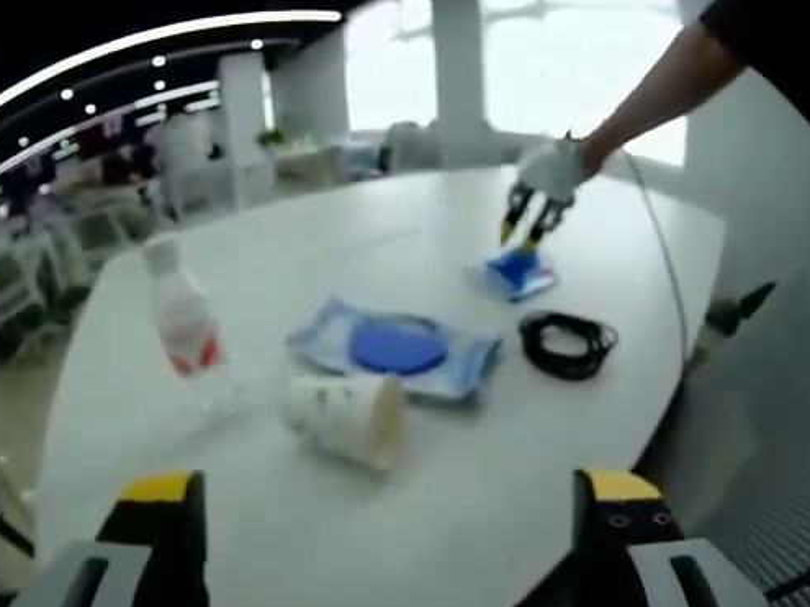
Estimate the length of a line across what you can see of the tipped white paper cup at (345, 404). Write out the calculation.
Physical span ≈ 6.2 cm
Opposite edges: (345, 375), (345, 458)
Span in the image = 458 - 375 = 83 px
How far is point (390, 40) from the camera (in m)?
3.02
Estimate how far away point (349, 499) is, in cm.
23.3
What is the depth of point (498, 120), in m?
2.52
